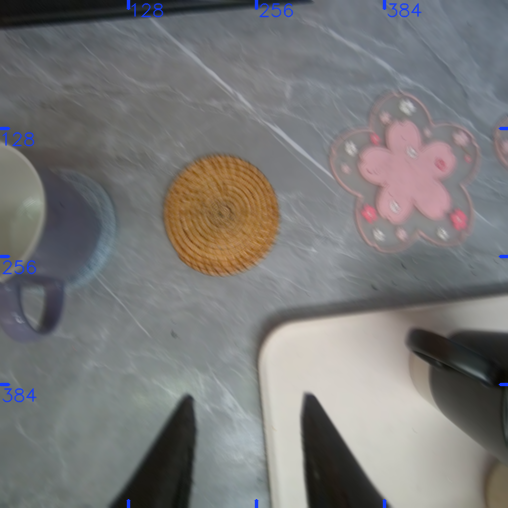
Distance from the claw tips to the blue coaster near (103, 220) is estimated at 225 mm.
